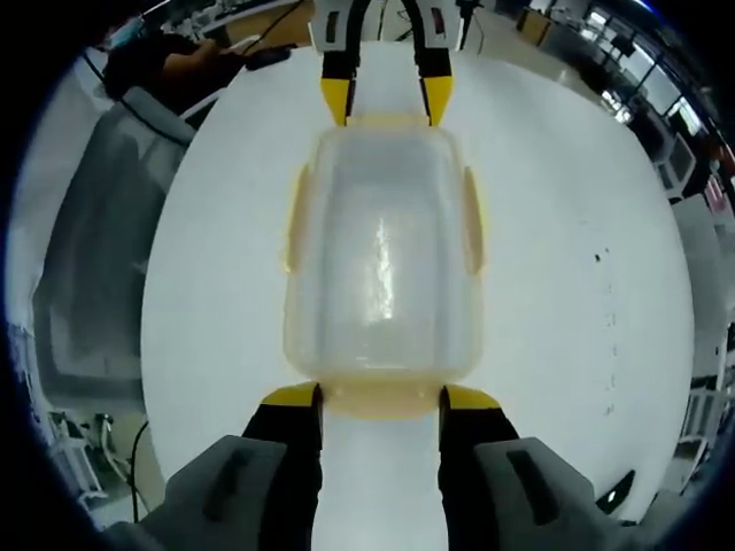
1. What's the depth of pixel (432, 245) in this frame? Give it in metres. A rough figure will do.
0.19
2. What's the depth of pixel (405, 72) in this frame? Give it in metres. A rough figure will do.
0.29
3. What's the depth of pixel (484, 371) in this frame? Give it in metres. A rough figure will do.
0.19
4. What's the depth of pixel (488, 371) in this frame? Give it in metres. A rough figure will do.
0.19
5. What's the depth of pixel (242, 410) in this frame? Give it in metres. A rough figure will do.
0.18
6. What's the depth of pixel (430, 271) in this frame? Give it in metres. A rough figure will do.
0.18
